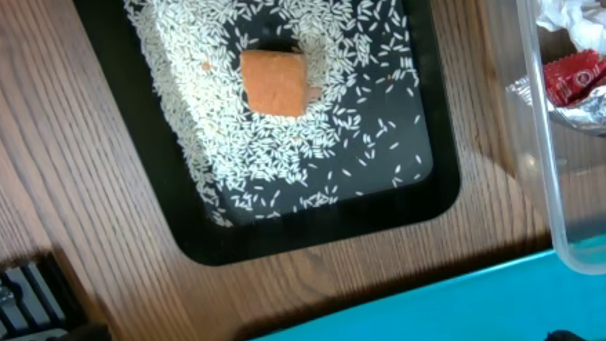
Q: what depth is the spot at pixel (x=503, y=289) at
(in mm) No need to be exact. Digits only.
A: 324
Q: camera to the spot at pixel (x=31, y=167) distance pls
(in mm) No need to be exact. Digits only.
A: 335
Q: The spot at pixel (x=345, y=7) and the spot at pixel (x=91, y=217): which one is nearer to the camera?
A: spot at pixel (x=345, y=7)
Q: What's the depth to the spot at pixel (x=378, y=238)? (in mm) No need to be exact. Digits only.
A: 326
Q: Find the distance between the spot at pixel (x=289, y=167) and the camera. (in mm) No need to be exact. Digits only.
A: 311
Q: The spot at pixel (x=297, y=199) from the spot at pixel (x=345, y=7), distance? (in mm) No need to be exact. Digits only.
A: 131
